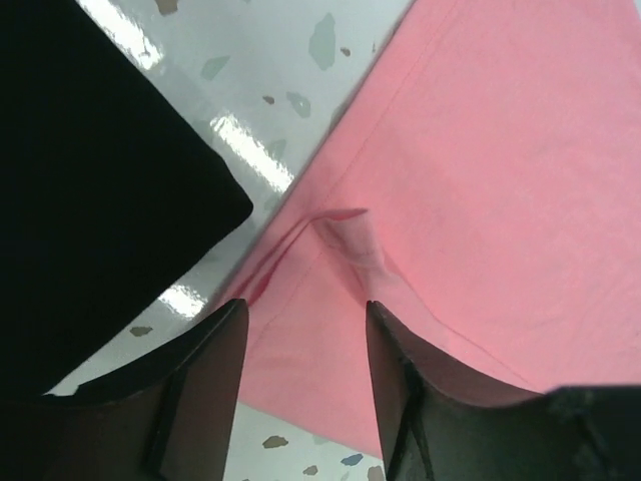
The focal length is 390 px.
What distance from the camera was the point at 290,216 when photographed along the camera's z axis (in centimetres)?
18.8

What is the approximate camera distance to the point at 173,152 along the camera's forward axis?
0.123 m

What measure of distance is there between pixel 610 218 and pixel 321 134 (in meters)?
0.246

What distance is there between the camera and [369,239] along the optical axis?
0.184m

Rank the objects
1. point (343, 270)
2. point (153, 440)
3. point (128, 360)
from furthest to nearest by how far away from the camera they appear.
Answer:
point (343, 270) → point (128, 360) → point (153, 440)

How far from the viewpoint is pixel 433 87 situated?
199 millimetres

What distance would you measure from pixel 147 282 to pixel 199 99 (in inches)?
3.01

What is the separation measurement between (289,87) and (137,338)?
0.130 metres

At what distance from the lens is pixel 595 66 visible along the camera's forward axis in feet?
0.791

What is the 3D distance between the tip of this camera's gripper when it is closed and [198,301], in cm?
6.1

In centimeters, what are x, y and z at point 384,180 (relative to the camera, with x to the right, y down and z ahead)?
(3.0, -3.3, 20.3)

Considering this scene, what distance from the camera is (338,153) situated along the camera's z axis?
188 mm

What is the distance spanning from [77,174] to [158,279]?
0.040 m

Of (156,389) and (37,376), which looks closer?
(156,389)

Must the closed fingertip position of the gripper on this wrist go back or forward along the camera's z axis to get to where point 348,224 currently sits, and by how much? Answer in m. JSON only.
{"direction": "forward", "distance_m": 0.032}

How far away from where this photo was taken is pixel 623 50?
24.6 cm

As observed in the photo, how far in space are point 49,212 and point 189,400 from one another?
2.95 inches

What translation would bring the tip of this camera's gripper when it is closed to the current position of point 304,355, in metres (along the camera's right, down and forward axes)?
(-0.004, 0.037, 0.066)

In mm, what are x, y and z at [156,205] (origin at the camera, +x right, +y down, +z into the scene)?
(-55, -12, 125)

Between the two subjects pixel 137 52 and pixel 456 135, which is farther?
pixel 456 135

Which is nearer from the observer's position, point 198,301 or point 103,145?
point 103,145

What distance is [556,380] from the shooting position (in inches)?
12.88

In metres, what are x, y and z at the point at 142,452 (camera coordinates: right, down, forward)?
(-0.029, 0.033, 0.061)

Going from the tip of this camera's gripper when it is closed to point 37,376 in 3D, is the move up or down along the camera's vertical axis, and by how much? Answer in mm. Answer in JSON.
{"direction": "down", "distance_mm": 18}

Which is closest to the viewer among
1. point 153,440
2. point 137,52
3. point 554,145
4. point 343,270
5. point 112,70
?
point 153,440

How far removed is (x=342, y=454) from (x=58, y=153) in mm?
228

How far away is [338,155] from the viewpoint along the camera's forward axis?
18.8 centimetres
